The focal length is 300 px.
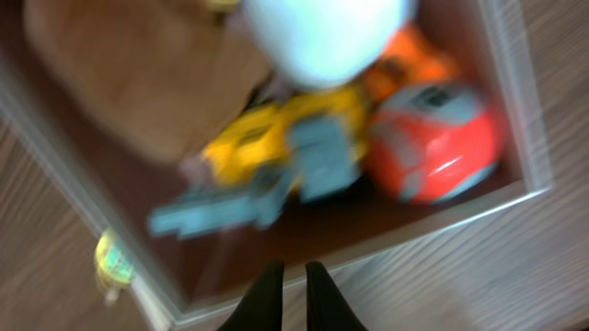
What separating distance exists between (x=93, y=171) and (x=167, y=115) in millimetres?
55

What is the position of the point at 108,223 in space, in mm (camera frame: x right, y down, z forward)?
(-96, 29, 151)

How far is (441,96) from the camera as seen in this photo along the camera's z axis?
0.439 feet

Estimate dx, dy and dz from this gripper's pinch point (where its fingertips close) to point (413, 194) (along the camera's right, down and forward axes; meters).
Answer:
(0.056, -0.021, 0.046)

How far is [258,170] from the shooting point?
0.513ft

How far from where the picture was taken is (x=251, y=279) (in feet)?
0.570

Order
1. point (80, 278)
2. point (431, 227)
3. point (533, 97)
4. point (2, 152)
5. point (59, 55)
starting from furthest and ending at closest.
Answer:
point (80, 278)
point (2, 152)
point (533, 97)
point (431, 227)
point (59, 55)

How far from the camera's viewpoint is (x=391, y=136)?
5.44 inches

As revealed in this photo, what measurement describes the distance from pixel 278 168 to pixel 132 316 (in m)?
0.244

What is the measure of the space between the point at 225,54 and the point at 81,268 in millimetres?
248

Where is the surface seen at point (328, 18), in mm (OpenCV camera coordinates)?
(14, -66, 134)

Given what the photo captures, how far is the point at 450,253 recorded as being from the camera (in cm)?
24.7

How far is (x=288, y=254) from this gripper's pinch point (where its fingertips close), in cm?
8.8

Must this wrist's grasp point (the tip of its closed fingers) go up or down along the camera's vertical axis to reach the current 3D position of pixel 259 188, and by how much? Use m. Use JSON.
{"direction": "up", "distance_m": 0.023}

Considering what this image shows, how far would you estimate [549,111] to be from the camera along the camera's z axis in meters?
0.206

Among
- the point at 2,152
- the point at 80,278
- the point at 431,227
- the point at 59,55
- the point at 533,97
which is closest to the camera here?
the point at 59,55

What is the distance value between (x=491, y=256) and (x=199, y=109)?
25.5 centimetres

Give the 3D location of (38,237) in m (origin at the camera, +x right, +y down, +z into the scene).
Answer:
(-0.227, 0.062, 0.259)

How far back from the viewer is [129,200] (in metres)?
0.166

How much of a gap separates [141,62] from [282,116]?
0.230 feet

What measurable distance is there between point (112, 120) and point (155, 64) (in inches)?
1.23

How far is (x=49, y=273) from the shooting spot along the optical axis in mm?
272

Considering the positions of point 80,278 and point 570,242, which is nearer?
point 570,242

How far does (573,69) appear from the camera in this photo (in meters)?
0.197

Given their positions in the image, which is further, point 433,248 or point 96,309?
point 96,309

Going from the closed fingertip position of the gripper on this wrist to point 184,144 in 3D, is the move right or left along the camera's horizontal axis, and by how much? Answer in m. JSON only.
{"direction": "left", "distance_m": 0.055}

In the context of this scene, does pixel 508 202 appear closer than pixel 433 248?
Yes
